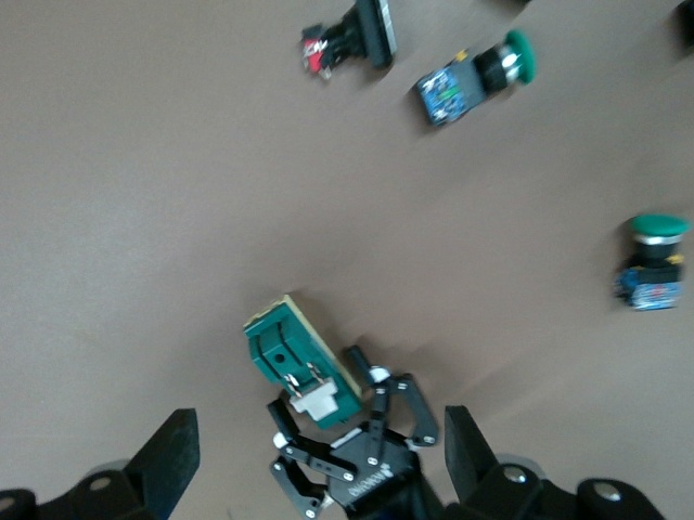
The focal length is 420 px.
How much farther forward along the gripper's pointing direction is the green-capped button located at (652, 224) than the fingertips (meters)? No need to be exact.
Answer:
Estimated 0.17 meters.
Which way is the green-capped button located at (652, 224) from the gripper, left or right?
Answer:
I'm going with right.
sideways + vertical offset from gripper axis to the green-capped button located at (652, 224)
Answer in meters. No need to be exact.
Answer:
Move the gripper 0.25 meters to the right and 0.07 meters up.
